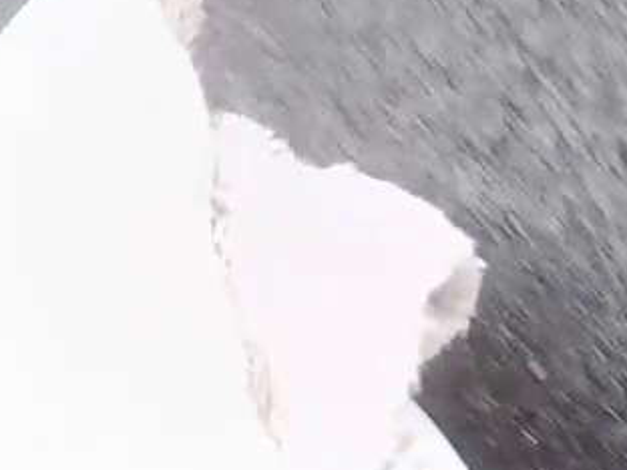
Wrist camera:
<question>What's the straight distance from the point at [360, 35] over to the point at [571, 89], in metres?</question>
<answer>approx. 0.042 m</answer>
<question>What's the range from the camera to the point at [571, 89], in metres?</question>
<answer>approx. 0.164 m</answer>
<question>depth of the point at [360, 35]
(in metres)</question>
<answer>approx. 0.189 m</answer>
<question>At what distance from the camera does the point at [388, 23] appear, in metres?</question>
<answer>approx. 0.186 m</answer>
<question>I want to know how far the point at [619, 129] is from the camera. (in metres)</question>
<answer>approx. 0.158 m</answer>
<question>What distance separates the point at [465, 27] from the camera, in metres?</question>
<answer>approx. 0.177 m</answer>
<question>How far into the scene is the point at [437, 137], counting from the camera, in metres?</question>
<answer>approx. 0.176 m</answer>
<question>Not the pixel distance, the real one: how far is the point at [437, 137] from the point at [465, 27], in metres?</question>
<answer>approx. 0.019 m</answer>
